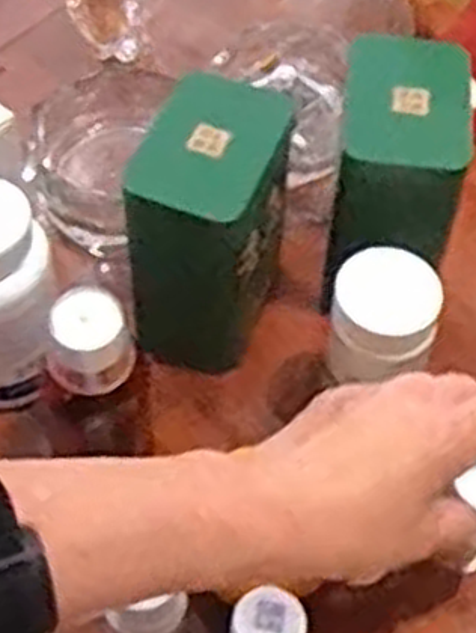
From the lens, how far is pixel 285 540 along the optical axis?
0.40 metres

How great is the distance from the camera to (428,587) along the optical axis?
1.862ft

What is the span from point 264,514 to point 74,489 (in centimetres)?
6.7

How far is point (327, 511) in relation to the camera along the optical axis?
402 millimetres

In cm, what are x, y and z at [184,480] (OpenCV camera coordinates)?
(-1.9, 5.6, 39.5)

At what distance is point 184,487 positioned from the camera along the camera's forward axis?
1.285 feet

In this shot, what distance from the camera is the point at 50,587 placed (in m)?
0.35

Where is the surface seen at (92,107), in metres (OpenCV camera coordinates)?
(-0.094, -0.135, 0.697)

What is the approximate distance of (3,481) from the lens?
360mm

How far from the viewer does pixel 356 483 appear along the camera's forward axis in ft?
1.33

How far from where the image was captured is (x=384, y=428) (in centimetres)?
41.9

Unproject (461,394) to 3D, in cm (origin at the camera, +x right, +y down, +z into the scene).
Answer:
(8.6, 2.9, 44.0)

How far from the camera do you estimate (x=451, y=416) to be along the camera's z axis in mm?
423
